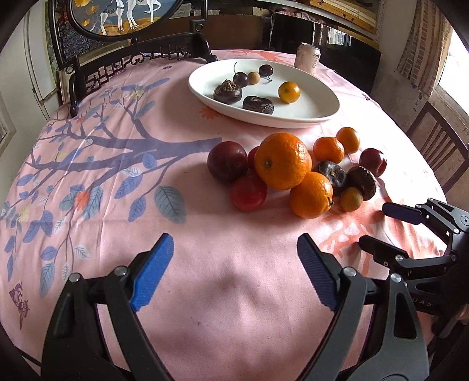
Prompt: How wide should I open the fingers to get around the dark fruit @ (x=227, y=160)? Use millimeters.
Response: Close to 36 mm.

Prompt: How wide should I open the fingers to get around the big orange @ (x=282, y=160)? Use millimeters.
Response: Close to 42 mm.

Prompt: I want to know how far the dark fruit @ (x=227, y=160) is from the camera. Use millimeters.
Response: Around 151 mm.

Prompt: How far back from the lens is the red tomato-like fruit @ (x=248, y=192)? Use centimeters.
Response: Close to 14.3 cm.

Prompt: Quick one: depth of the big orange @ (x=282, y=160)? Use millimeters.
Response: It's roughly 123 mm from the lens.

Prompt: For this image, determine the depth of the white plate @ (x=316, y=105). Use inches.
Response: Roughly 10.8 in.

